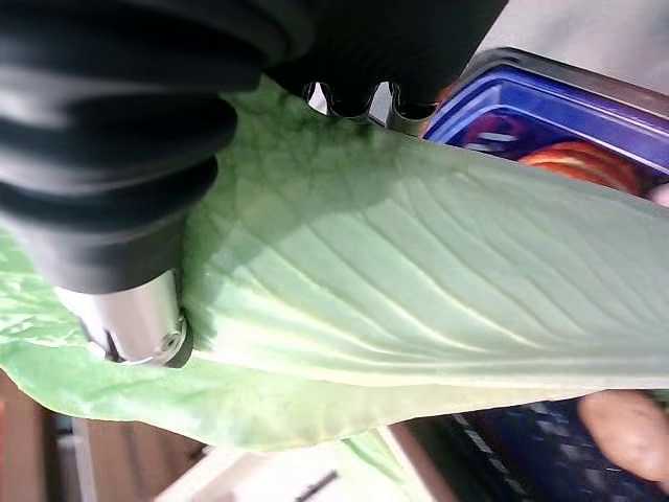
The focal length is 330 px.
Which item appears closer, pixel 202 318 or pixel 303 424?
pixel 202 318

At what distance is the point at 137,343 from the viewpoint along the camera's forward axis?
8.1 centimetres

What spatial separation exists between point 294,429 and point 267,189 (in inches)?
3.22

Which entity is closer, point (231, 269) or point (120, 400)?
point (231, 269)

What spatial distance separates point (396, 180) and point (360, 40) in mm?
35

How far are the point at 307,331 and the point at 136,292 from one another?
43 millimetres

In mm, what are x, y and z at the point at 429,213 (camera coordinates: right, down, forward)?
(30, -14, 91)

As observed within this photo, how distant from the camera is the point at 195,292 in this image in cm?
8.8

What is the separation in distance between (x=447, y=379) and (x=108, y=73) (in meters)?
0.106

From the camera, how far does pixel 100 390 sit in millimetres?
108

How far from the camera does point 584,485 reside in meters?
0.340

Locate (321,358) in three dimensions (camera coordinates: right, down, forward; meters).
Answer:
(0.001, 0.027, 0.097)

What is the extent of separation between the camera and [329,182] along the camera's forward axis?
0.294 feet

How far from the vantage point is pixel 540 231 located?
94mm

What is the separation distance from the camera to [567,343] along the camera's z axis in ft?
0.310

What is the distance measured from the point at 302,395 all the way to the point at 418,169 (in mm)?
83

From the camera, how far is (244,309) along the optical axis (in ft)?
0.291

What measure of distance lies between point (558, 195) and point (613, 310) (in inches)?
1.40

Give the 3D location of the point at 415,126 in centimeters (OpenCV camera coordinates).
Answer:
(3.4, -4.9, 11.7)

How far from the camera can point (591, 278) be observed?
0.306 feet
